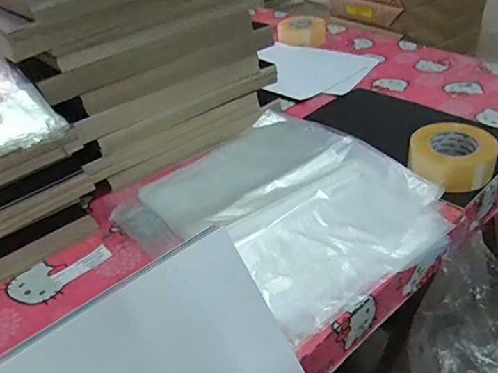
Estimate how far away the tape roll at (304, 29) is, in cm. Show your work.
Edge pixels: (276, 31), (325, 31)
True size ~ 14.2 cm
Apparent size = 325 - 276 = 49 px
Focal length ~ 440 px
Depth = focal length * true size / apparent size = 440 * 14.2 / 49 = 127.5 cm
